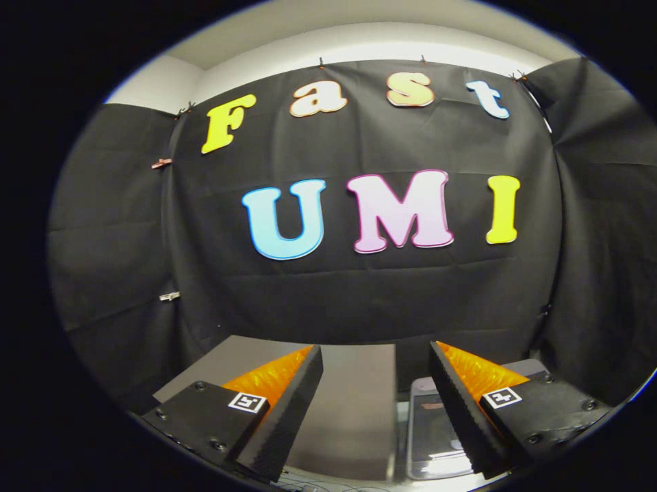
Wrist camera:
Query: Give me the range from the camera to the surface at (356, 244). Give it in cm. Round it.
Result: 80 centimeters.
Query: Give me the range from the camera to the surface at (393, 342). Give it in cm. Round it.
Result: 83 centimeters.
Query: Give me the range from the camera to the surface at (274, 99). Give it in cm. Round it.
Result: 77 centimeters.
